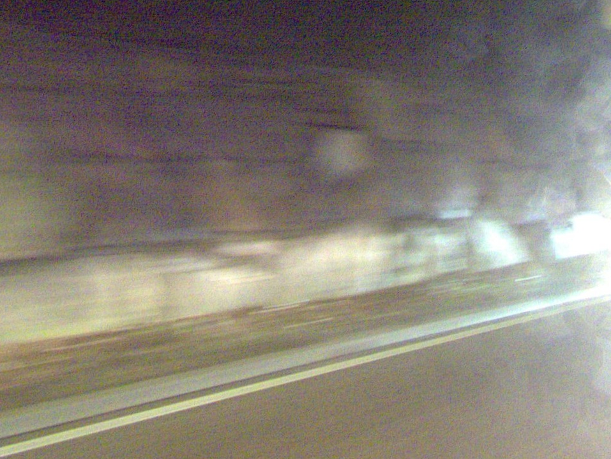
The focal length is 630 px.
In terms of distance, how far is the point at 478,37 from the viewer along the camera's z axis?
13666 millimetres

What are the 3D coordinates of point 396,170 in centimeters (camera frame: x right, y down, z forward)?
(103, -64, 706)

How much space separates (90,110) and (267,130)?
5.31 feet

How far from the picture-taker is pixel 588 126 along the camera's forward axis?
9.29 meters

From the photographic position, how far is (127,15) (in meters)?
9.29

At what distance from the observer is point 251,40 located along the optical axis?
10.1 metres

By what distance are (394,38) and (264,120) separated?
7.08m

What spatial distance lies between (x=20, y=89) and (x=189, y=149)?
4.74 feet

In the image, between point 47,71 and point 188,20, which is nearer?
point 47,71

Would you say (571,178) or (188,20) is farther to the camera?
(188,20)

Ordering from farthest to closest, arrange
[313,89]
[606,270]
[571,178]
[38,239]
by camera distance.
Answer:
1. [571,178]
2. [606,270]
3. [313,89]
4. [38,239]

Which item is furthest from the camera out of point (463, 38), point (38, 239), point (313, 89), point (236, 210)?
point (463, 38)

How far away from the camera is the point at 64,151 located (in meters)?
5.21

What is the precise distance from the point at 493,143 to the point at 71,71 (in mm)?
5129

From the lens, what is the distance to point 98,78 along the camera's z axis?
5.37 m

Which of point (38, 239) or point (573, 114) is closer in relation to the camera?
point (38, 239)

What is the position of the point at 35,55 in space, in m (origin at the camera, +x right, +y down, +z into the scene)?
(-2.08, -1.30, 5.11)

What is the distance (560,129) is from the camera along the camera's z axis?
29.1ft

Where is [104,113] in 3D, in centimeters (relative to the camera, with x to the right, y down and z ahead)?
(-163, -92, 536)

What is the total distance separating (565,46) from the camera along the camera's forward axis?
52.4ft

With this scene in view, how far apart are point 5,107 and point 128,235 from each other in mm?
1293

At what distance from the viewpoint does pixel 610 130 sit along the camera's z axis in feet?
31.2

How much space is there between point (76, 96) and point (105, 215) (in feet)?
3.11
